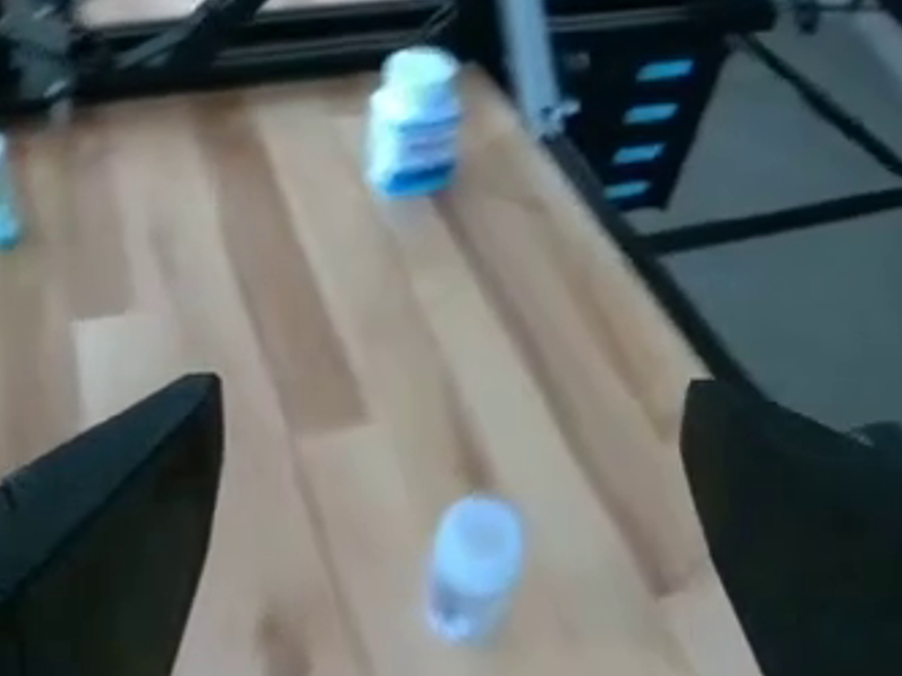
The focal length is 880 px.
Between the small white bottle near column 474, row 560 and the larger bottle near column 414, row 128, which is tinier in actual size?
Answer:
the small white bottle
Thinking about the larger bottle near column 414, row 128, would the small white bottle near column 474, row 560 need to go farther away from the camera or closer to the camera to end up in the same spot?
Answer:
farther
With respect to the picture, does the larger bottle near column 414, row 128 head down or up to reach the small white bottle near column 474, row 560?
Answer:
down
